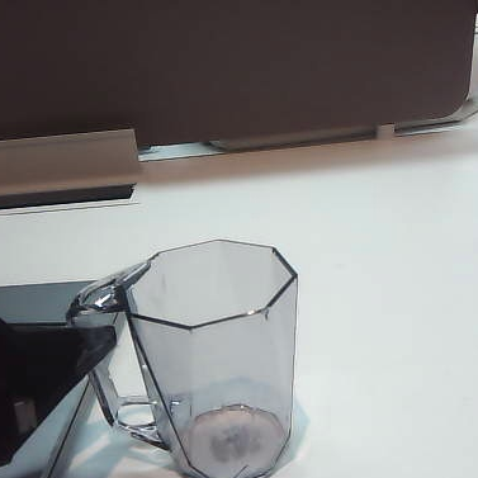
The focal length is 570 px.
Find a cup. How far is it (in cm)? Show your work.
Position in the image: (208, 307)
Edge pixels: (175, 461), (184, 247)
Size in the image = sqrt((184 - 175)**2 + (461 - 247)**2) = 214 px
True size ~ 10.6 cm
Depth = focal length * true size / size in the image = 570 * 10.6 / 214 = 28.2 cm
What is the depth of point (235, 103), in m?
0.722
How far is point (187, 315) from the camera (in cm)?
29.7
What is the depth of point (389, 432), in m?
0.311
